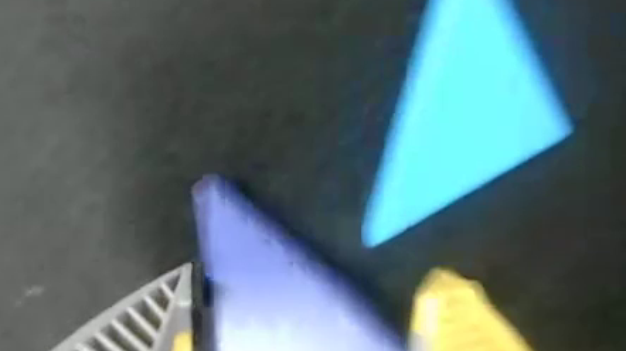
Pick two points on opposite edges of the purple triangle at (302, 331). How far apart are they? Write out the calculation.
Physical size: about 3.4 cm
Opposite edges: (213, 344), (380, 321)
Size in pixels = sqrt((380 - 213)^2 + (344 - 321)^2) = 169 px
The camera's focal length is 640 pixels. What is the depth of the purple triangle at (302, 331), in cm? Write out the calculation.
Depth = focal length * physical size / size in pixels = 640 * 3.4 / 169 = 12.9 cm
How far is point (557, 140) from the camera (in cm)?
11.0
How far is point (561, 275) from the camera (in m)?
0.119
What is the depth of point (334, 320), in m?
0.125
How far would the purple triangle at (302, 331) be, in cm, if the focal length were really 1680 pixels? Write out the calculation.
Depth = focal length * physical size / size in pixels = 1680 * 3.4 / 169 = 33.8 cm
